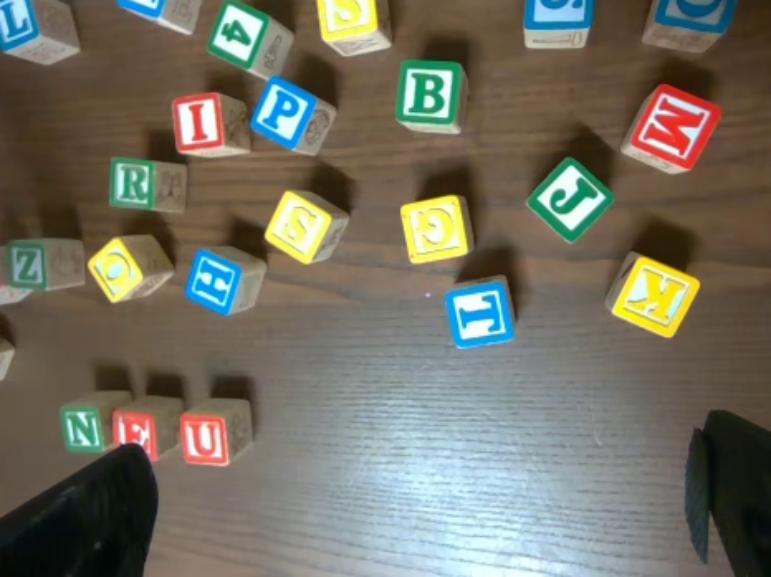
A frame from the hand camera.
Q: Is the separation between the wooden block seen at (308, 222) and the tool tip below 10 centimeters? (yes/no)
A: No
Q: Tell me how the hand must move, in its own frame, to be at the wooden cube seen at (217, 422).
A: 11.3 centimeters to the left, then 13.6 centimeters down, then 17.6 centimeters forward
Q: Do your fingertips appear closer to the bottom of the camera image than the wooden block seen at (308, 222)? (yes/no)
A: Yes
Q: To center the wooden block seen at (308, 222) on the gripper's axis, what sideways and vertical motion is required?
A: 5.4 centimeters to the left, then 2.1 centimeters down
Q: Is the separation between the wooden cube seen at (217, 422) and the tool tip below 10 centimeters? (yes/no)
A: No
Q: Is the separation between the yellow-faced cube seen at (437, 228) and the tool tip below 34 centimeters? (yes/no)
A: Yes
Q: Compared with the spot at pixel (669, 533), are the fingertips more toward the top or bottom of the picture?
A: Top
